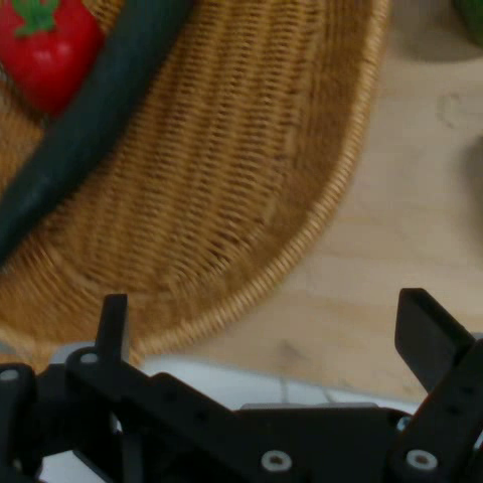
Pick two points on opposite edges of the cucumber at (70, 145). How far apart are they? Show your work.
Real span ≈ 3.6 cm
Endpoints: (47, 130), (98, 163)
Span in pixels = √((98 − 47)² + (163 − 130)²) = 61 px
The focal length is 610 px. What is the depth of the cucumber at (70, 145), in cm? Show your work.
Distance from the camera = focal length × real span / span in pixels = 610 × 3.6 / 61 = 36.0 cm
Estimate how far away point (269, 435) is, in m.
0.100
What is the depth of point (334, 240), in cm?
33.3
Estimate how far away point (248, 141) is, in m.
0.361
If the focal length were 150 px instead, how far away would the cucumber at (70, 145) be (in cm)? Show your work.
Distance from the camera = focal length × real span / span in pixels = 150 × 3.6 / 61 = 8.9 cm
